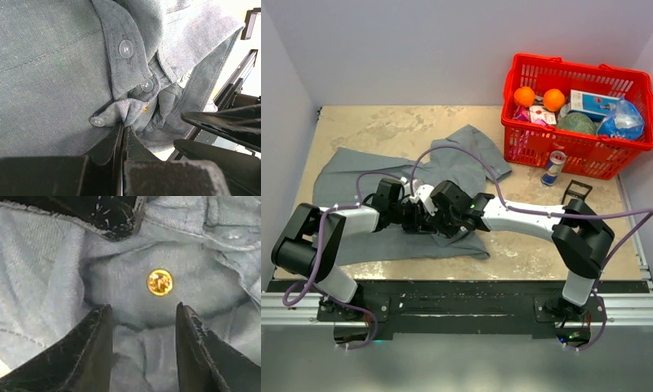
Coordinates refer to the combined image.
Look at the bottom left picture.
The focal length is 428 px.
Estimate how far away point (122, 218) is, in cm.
15.9
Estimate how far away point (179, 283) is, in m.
0.190
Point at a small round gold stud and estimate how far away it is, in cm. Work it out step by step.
Location: (160, 283)
Opposite edges: (159, 269), (159, 296)
Span in pixels = 296 - 269 = 27 px
Physical span ~ 1.2 cm
Depth = focal length * physical span / span in pixels = 428 * 1.2 / 27 = 19.0 cm
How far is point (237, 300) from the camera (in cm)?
19.1
